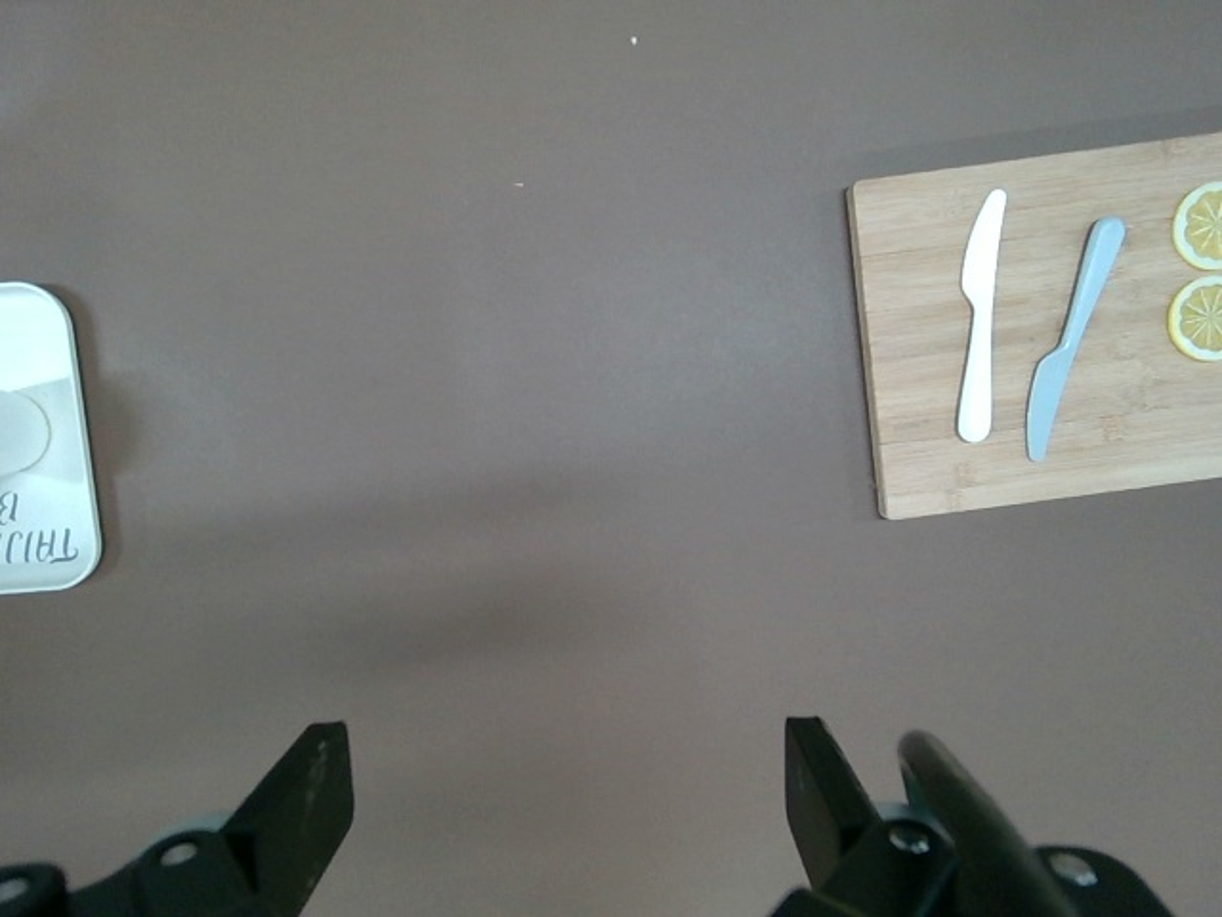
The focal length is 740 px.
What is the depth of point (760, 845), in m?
0.560
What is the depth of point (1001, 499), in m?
0.526
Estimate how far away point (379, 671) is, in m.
0.548
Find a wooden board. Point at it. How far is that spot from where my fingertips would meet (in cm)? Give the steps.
Where the fingertips would meet: pixel (566, 730), depth ≈ 16.4 cm
Wooden board: pixel (1138, 421), depth ≈ 52.1 cm
Forward = object depth − fingertip depth = 52.1 − 16.4 = 35.7 cm
Right of the fingertips ≈ 38.4 cm
Down from the fingertips ≈ -8.9 cm
Distance = √(forward² + right² + down²) = √(35.7² + 38.4² + (-8.9)²) = 53.2 cm
